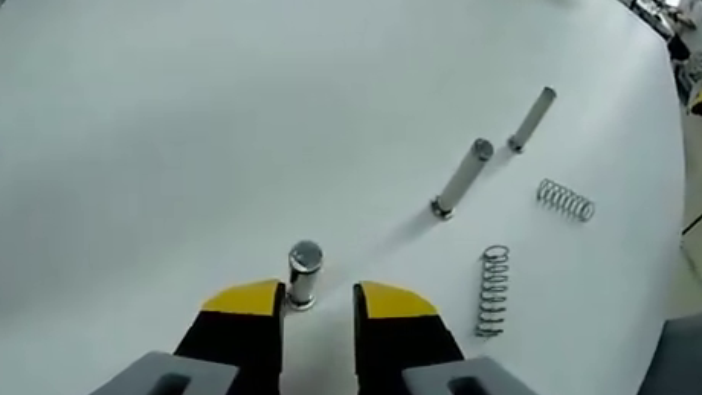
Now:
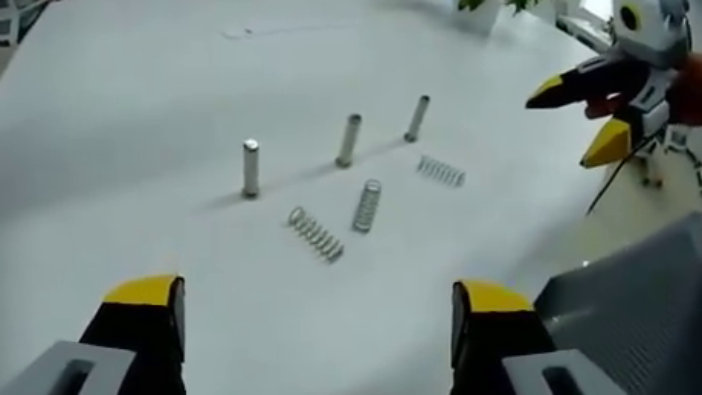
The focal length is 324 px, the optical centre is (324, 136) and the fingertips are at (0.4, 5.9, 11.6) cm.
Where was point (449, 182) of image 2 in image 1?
[574, 216]
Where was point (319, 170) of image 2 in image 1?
[410, 227]
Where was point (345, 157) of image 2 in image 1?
[449, 202]
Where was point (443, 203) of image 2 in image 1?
[577, 256]
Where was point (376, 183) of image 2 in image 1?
[501, 249]
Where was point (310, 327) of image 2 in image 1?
out of view
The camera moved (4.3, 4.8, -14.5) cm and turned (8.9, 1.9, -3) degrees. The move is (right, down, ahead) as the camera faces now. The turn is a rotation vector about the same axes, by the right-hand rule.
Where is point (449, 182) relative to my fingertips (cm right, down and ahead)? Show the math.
Match in image 1: (574, 216)
Lens distortion: too large to triangulate
Depth by eye ≈ 32.6 cm
Right of the camera ≈ 13.4 cm
Down from the camera ≈ 4.9 cm
From the fingertips = (right, down, depth) - fingertips = (13.4, 4.9, 32.6) - (0.4, 5.9, 11.6) = (13.0, -1.0, 21.0) cm
Between the fingers? no
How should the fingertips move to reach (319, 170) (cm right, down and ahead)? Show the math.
Match in image 1: (410, 227)
Lens distortion: small
Corrected for the turn = (410, 227) rotated by (-8.9, -1.9, 3) degrees = (397, 288)
Parallax in y = 288 - 170 = 118 px
Pixels from centre = 288 - 136 = 152 px
Depth = (focal length · move down - pixels from centre · move ahead) / parallax = (324 · 4.8 - 152 · (-14.5)) / 118 = (1555.2 - (-2204)) / 118 = 3759.2 / 118 = 31.9 cm
Right of the camera = (x - centre x) · depth / focal length = (319 - 324) · 31.9 / 324 = -0.5 cm
Down from the camera = (y - centre y) · depth / focal length = (170 - 136) · 31.9 / 324 = 3.3 cm
From the fingertips = (right, down, depth) - fingertips = (-0.5, 3.3, 31.9) - (0.4, 5.9, 11.6) = (-0.9, -2.6, 20.3) cm
Between the fingers? no
